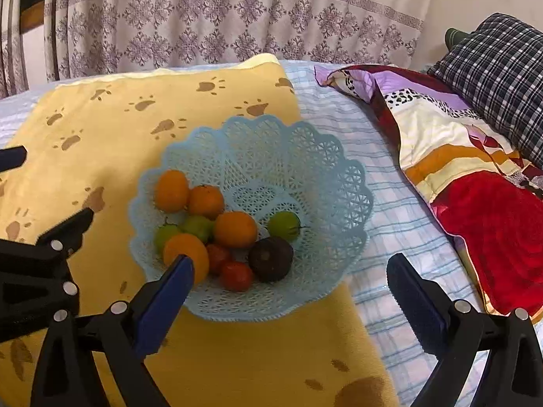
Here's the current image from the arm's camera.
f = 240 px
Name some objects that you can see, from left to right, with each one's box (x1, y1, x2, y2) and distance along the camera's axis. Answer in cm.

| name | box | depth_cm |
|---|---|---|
| light blue plastic basket | [129, 116, 373, 321] | 27.8 |
| orange fruit | [154, 170, 189, 213] | 20.2 |
| green fruit | [154, 224, 181, 255] | 17.8 |
| orange fruit | [163, 233, 209, 285] | 16.2 |
| green fruit | [179, 215, 215, 244] | 20.1 |
| orange fruit | [188, 185, 225, 220] | 22.0 |
| red tomato | [206, 243, 232, 276] | 18.6 |
| orange fruit | [214, 211, 258, 248] | 19.5 |
| red tomato | [221, 261, 253, 292] | 17.2 |
| dark purple fruit | [248, 237, 293, 282] | 18.4 |
| green fruit | [267, 211, 301, 242] | 20.9 |

